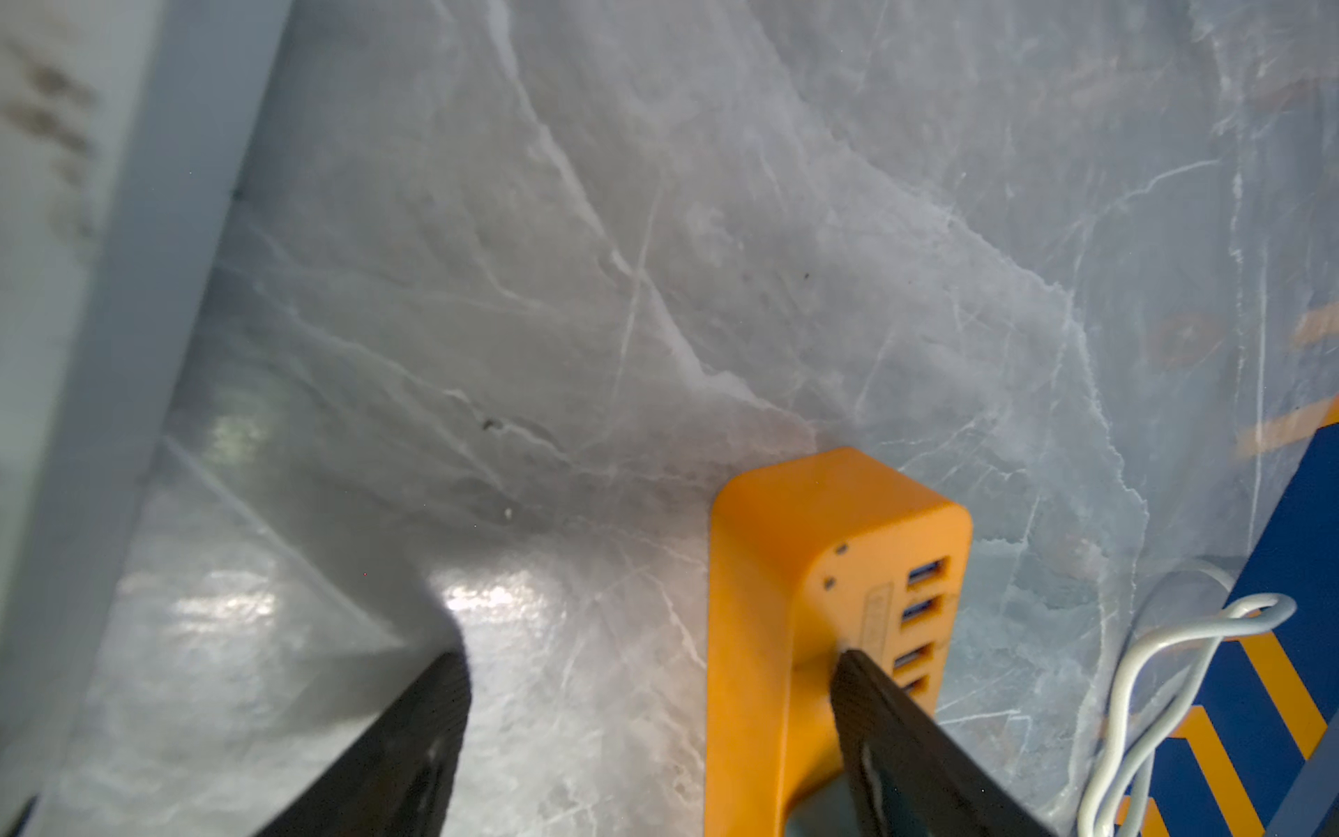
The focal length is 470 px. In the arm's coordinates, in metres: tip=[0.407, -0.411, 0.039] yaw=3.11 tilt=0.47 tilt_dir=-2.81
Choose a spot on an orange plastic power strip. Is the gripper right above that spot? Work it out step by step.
Orange plastic power strip: pixel (768, 579)
Going straight down, the gripper lands at: (623, 619)
Offset right in the image ≈ 0.020 m
Offset up in the image ≈ 0.021 m
Image right, in the arm's axes = (cos(yaw), sin(yaw)) = (cos(3.11), sin(3.11)) = (-1.000, 0.032)
Image up, in the arm's axes = (-sin(yaw), cos(yaw)) = (-0.032, -1.000)
Move = offset right * image right + offset up * image up = 0.020 * (-1.000, 0.032) + 0.021 * (-0.032, -1.000) = (-0.021, -0.020) m
Target = tip + move = (0.407, -0.411) + (-0.021, -0.020) = (0.386, -0.431) m
Distance to move = sqrt((-0.021)^2 + (-0.020)^2) = 0.029 m
Lined up (within 0.02 m)? 0.029 >= 0.02, so no
